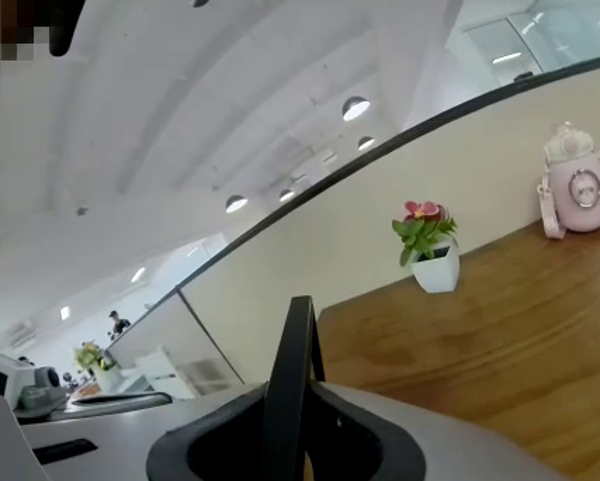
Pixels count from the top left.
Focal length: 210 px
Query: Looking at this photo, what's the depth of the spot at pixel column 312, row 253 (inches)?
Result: approximately 19.7 in
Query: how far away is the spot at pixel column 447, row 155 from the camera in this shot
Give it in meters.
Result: approximately 0.362 m
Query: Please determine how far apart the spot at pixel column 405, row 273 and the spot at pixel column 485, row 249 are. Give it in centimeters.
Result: approximately 17.4 cm
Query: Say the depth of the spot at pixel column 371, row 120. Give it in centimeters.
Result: approximately 479.7 cm
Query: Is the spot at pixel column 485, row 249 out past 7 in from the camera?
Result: yes
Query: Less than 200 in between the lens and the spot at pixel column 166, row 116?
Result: yes
